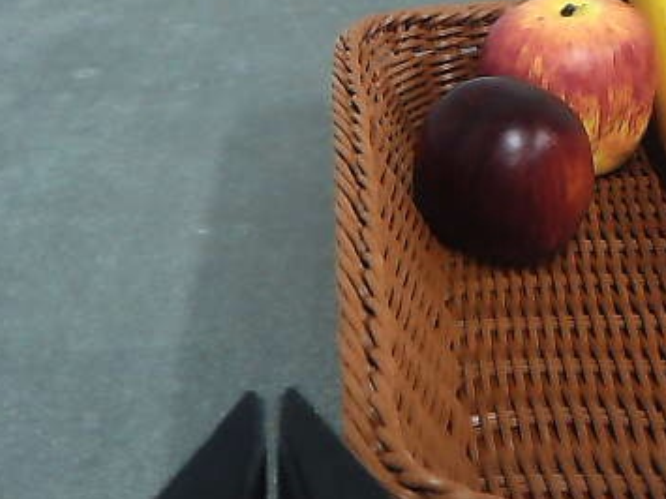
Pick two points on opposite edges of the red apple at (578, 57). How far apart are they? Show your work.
True size ≈ 7.0 cm
Opposite edges: (518, 3), (649, 121)
Size in pixels = √((649 − 518)² + (121 − 3)²) = 176 px
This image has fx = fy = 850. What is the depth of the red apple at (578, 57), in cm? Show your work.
Distance = focal length × true size / size in pixels = 850 × 7.0 / 176 = 33.8 cm
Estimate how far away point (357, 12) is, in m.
0.58
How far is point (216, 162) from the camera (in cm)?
42.3
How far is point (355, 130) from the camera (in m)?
0.31
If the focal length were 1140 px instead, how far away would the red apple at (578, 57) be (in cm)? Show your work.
Distance = focal length × true size / size in pixels = 1140 × 7.0 / 176 = 45.3 cm
